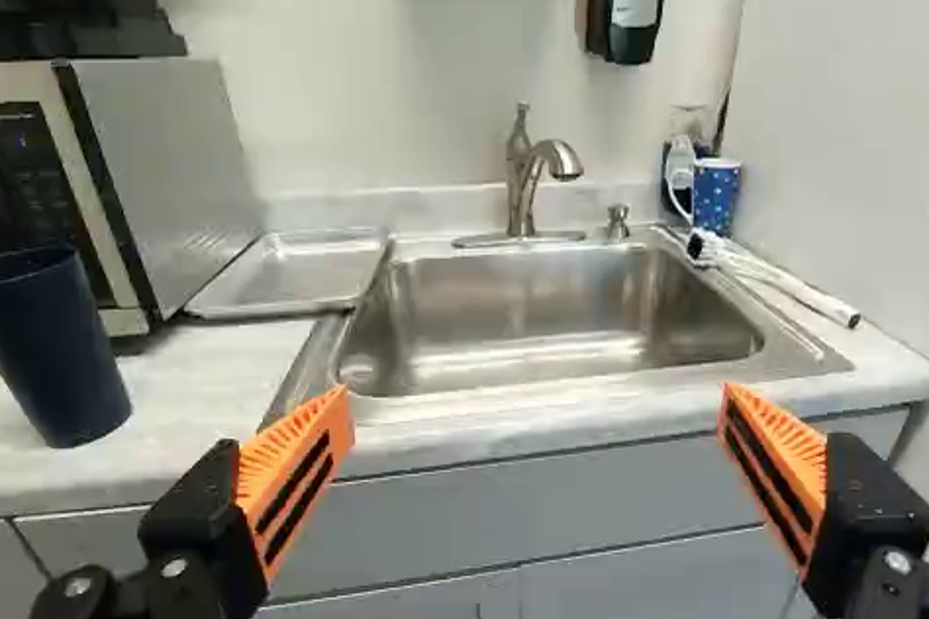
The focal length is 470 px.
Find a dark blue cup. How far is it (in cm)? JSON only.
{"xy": [28, 302], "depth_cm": 36.3}
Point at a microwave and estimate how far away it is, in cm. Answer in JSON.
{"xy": [102, 155], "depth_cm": 47.8}
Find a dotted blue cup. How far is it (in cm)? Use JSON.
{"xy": [716, 175], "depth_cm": 84.6}
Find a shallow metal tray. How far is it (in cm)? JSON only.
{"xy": [306, 271], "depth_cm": 78.2}
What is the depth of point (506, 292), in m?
0.890
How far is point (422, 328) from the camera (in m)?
0.879
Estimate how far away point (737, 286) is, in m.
0.713
